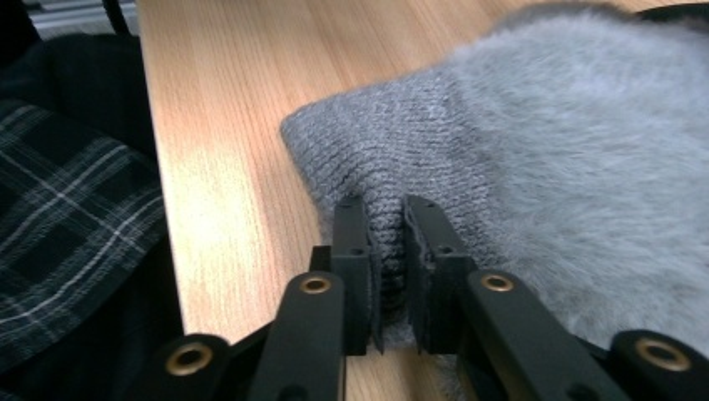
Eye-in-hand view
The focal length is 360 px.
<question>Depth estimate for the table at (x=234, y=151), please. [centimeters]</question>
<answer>14.8 centimeters from the camera.</answer>
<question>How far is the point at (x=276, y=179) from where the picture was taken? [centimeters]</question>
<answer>14.4 centimeters from the camera.</answer>
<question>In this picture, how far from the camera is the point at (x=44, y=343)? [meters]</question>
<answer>Roughly 0.166 meters from the viewpoint.</answer>
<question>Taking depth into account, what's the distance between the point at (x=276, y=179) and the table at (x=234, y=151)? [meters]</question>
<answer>Looks like 0.022 meters.</answer>
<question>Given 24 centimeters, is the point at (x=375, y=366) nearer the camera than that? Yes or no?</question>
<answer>Yes.</answer>
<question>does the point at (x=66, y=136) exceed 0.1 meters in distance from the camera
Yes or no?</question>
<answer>Yes.</answer>
